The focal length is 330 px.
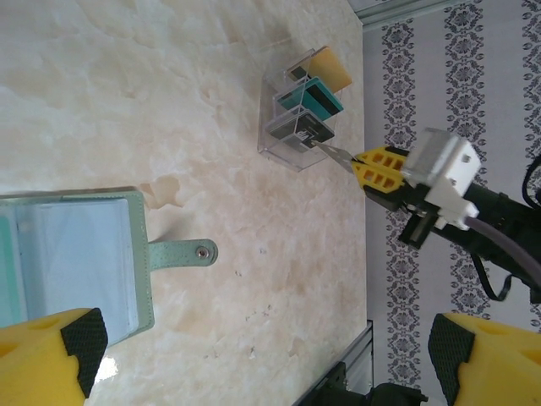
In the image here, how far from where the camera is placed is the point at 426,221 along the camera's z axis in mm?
289

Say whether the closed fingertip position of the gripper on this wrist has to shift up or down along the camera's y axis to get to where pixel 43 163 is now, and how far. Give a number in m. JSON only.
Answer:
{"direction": "up", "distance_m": 0.059}

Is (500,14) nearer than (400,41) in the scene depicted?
Yes

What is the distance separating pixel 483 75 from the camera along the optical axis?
677 mm

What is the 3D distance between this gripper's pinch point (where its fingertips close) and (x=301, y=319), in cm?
40.5

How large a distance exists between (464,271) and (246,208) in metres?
0.559

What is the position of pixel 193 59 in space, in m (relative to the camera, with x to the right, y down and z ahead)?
(-0.065, -0.133, 0.301)

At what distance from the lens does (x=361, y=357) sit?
70.9 cm

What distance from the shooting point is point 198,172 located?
1.001 ft

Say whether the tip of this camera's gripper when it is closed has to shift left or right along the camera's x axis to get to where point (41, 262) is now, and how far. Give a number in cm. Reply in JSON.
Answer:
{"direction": "left", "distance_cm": 12.6}

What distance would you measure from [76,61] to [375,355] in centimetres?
81.9

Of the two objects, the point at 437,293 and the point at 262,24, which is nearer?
the point at 262,24

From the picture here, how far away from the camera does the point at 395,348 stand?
29.89 inches

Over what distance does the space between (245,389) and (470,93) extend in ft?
2.324

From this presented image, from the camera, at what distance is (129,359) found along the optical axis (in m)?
0.240

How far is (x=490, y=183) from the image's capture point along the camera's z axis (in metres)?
0.666

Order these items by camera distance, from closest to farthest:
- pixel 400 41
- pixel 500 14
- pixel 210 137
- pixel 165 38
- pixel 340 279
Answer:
1. pixel 165 38
2. pixel 210 137
3. pixel 340 279
4. pixel 500 14
5. pixel 400 41

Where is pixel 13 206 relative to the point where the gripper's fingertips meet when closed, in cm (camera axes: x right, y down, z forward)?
(-13.6, -3.4, 8.3)

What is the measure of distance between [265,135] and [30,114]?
0.251m

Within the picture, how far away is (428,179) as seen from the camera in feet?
0.771

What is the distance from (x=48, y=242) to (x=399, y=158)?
0.946 ft

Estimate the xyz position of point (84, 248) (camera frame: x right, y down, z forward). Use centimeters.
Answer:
(-11.2, 2.6, 20.6)

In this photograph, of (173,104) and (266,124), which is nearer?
(173,104)

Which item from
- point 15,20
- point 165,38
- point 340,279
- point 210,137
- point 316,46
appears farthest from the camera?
point 340,279

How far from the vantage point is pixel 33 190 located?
190 millimetres

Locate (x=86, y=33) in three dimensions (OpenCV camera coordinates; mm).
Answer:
(-118, -114, 218)

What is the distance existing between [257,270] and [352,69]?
1.696 feet
